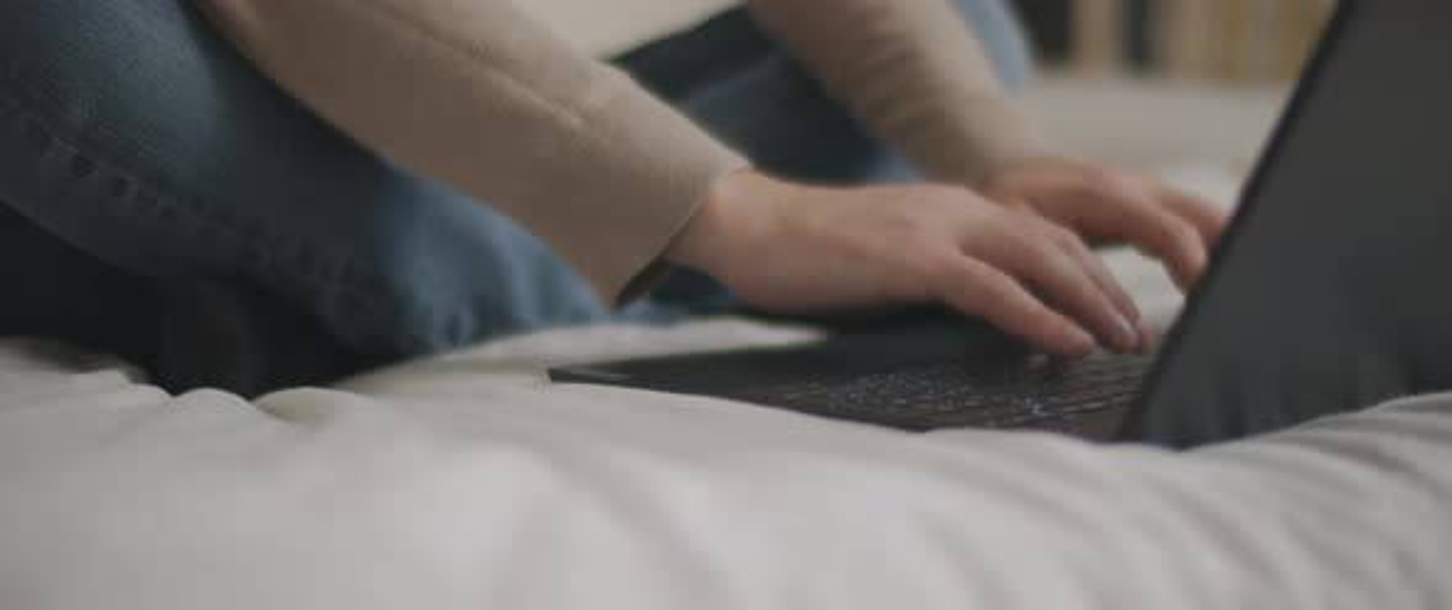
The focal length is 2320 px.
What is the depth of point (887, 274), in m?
0.873
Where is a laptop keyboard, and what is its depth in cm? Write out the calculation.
Location: (978, 394)
Edges: (776, 394), (1140, 384)
Apparent size = √((1140 − 776)² + (394 − 384)²) = 364 px
True size ≈ 12.5 cm
Distance = focal length × true size ÷ apparent size = 2320 × 12.5 ÷ 364 = 79.7 cm
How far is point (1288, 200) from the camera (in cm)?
68.0
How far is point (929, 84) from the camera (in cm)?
114.7
